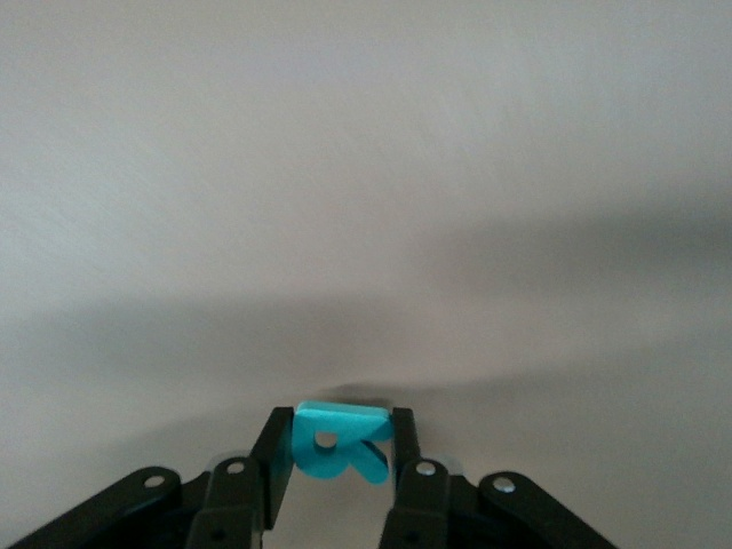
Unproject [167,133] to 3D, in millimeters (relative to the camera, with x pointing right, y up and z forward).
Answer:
(-78, 56, 170)

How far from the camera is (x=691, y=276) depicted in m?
0.177

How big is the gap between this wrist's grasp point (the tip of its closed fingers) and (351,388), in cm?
2.5

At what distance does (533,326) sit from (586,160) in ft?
0.223

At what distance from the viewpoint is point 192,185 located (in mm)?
172

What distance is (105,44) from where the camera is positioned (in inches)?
6.53

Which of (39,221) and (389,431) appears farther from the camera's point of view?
(39,221)

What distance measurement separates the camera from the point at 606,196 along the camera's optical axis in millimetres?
173

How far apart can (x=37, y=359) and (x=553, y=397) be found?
0.214 metres

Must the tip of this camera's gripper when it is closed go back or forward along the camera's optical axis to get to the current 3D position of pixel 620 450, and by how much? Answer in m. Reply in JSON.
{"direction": "forward", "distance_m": 0.022}

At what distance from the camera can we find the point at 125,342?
0.591ft

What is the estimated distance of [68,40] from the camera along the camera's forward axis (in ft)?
0.544

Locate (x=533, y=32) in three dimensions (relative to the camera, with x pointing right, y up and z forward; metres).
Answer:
(0.062, 0.093, 0.165)

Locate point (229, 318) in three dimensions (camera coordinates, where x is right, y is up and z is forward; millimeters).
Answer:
(-57, -16, 179)

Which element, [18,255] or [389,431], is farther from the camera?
[18,255]

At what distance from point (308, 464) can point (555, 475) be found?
10.9 cm

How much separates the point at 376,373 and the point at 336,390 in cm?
1.8

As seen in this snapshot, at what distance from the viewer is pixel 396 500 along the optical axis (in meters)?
0.101

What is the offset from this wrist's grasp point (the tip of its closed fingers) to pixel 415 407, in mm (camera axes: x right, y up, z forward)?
(29, 9, 19)

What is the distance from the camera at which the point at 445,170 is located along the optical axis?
0.172 metres

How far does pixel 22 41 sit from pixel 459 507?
8.59 inches

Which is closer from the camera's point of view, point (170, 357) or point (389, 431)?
point (389, 431)

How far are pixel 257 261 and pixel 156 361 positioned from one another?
0.197 ft

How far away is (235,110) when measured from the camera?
0.554 feet

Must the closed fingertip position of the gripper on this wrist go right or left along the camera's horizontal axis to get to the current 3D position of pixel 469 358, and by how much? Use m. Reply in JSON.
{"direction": "right", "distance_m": 0.051}
